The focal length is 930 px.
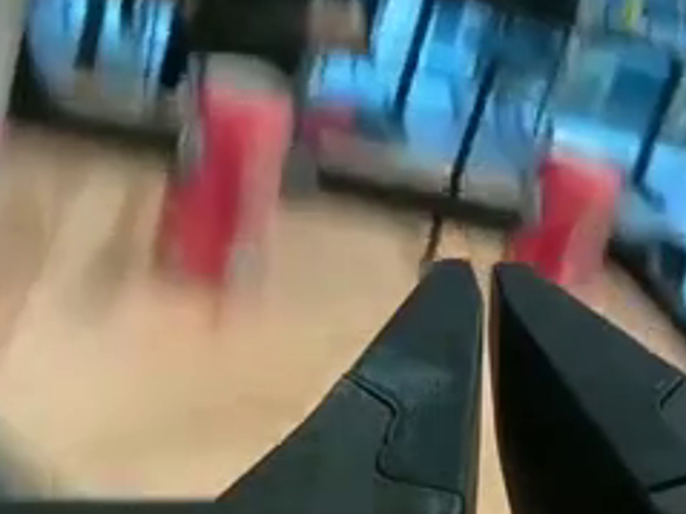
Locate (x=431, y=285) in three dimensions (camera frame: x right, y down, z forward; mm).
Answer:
(9, 3, 97)

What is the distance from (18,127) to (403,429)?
2.109 ft

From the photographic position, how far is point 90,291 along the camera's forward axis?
1.612 feet

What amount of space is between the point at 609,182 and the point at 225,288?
10.42 inches

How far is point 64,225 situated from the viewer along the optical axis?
0.549m

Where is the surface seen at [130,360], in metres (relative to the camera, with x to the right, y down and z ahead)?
(-0.096, 0.046, 0.446)

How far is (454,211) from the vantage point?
679mm

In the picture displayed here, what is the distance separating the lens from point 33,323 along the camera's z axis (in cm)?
45.0

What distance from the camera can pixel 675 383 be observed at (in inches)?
2.93

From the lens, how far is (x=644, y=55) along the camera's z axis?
3947mm

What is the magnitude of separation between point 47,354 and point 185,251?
0.131 metres

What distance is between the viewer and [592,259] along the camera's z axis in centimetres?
64.0

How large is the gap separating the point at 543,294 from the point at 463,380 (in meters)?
0.022

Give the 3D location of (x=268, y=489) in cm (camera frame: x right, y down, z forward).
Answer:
(-0.5, 1.5, 6.3)

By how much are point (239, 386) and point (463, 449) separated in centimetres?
31.1

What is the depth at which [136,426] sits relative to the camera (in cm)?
33.4

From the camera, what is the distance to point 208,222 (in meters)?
0.541
